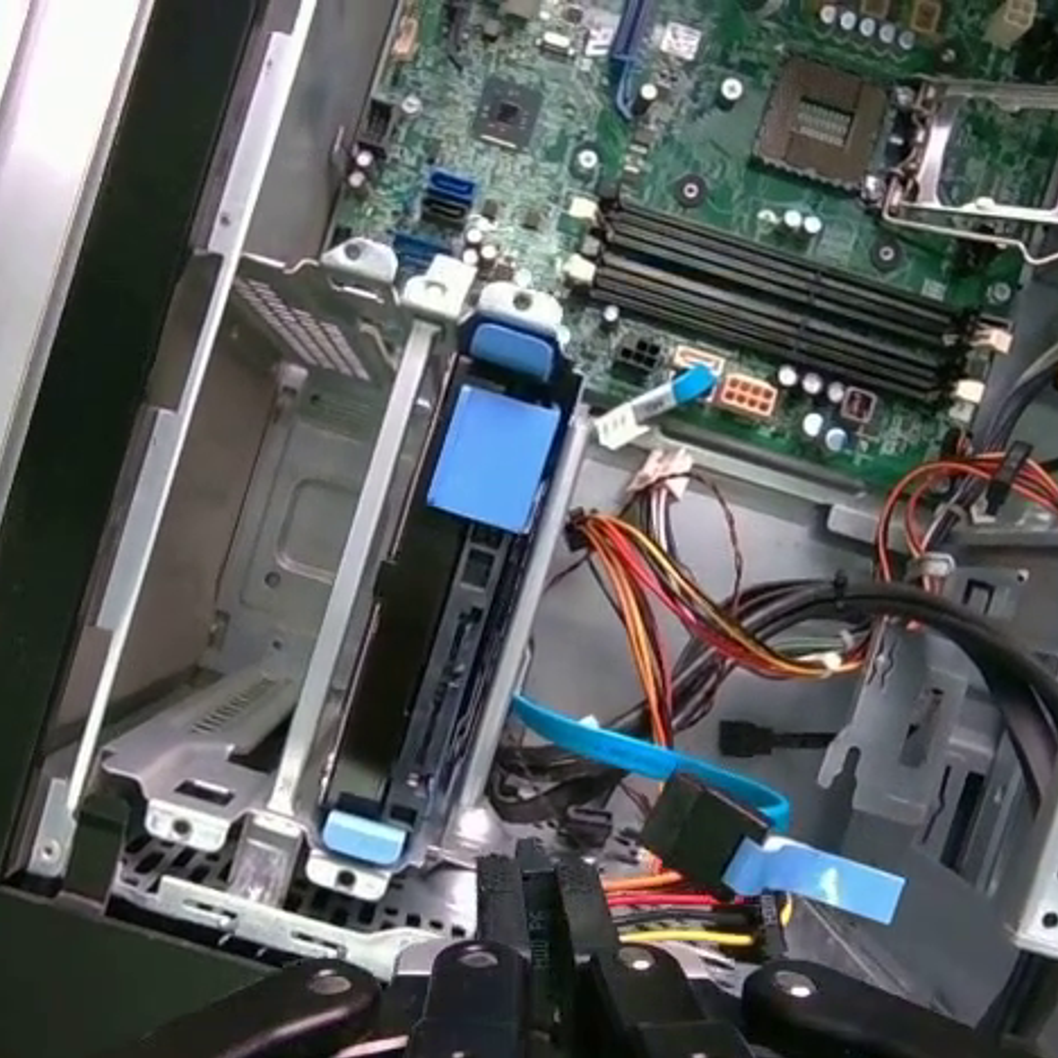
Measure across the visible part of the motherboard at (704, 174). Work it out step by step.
True span ≈ 24.0 cm
Edges: (375, 93), (1027, 254)
Apparent span = sqrt((1027 - 375)^2 + (254 - 93)^2) = 672 px
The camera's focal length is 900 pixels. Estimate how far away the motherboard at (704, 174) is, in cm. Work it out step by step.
Depth = focal length * true span / apparent span = 900 * 24.0 / 672 = 32.1 cm
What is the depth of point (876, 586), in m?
0.279
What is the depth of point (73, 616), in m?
0.167
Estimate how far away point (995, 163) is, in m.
0.319
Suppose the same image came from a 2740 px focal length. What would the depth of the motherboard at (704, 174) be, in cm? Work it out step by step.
Depth = focal length * true span / apparent span = 2740 * 24.0 / 672 = 97.9 cm
